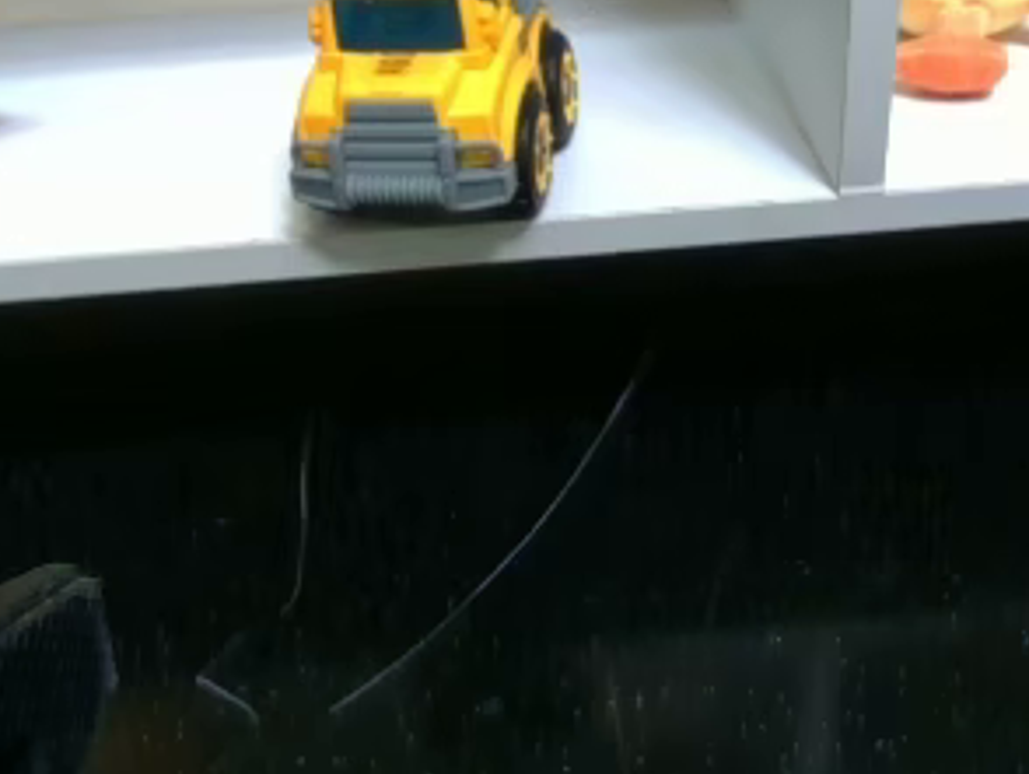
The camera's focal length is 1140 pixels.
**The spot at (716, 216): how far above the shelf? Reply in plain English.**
Its height is 0.0 centimetres.

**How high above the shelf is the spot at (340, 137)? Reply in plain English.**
It's 3.3 centimetres up.

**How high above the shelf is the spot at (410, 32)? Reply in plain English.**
Its height is 5.1 centimetres.

